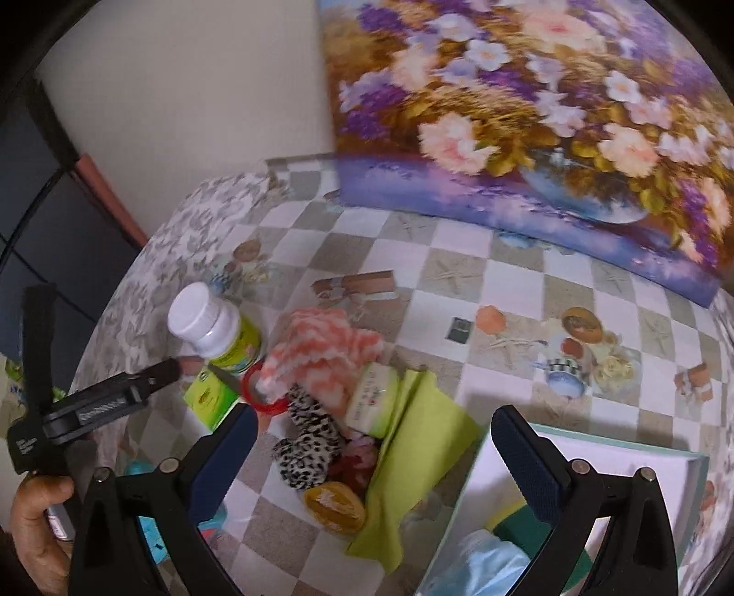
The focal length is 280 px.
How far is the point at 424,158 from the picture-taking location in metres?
0.28

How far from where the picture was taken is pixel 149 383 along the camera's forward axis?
0.14 metres

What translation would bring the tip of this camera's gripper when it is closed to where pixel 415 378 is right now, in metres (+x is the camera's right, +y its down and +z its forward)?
(0.037, 0.011, 0.107)

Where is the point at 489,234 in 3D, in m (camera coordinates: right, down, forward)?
(0.141, -0.106, 0.306)

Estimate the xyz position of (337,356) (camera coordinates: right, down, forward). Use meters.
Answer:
(-0.025, 0.024, 0.202)

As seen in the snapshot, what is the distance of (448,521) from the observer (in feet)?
0.59

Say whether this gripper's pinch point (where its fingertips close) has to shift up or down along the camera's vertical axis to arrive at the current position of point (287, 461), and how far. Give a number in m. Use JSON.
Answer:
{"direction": "down", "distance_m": 0.067}

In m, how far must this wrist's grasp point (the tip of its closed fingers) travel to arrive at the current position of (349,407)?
0.06

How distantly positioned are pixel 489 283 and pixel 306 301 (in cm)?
20.0

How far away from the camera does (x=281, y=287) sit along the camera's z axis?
327 millimetres

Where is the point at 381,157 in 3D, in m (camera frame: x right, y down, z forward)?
(0.012, -0.204, 0.303)

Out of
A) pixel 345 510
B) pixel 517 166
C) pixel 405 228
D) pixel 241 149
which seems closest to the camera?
pixel 345 510

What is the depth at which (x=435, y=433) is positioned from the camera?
216 mm

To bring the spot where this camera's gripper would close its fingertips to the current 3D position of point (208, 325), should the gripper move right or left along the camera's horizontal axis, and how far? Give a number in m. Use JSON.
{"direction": "left", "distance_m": 0.135}

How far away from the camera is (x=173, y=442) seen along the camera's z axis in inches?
9.95

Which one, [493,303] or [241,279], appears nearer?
[493,303]

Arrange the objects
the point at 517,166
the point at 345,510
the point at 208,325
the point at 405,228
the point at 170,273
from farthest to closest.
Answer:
the point at 170,273 → the point at 405,228 → the point at 517,166 → the point at 208,325 → the point at 345,510

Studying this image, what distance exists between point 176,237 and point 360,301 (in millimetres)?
450

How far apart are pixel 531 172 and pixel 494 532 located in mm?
339

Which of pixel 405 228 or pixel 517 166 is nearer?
pixel 517 166

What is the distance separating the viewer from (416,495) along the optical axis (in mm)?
194

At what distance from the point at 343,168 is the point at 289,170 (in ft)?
0.48

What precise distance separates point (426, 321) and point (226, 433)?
0.715 feet

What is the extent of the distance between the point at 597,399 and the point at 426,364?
175mm

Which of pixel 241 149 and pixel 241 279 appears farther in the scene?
pixel 241 149

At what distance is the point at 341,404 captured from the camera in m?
0.20

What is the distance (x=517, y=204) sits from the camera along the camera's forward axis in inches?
10.74
